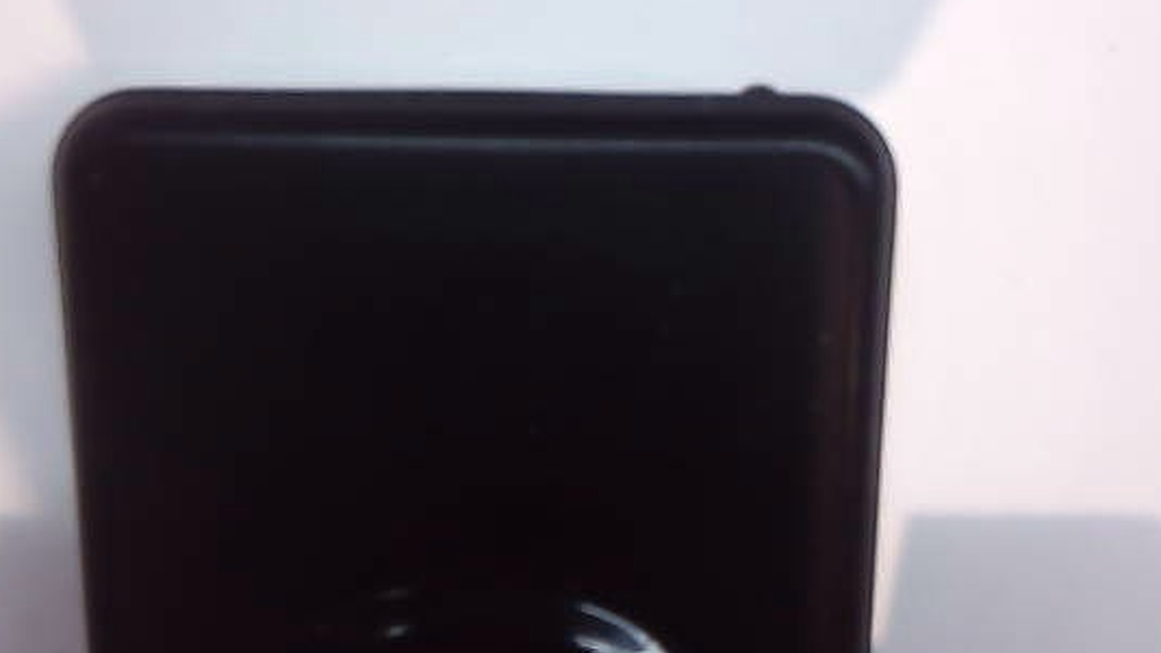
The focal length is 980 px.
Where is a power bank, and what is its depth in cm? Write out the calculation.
Pixel: (474, 413)
Opposite edges: (79, 478), (877, 478)
Span in pixels = 877 − 79 = 798 px
Physical span ≈ 7.0 cm
Distance = focal length × physical span / span in pixels = 980 × 7.0 / 798 = 8.6 cm
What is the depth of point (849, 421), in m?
0.085
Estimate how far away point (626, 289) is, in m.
0.080
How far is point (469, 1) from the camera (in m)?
0.092
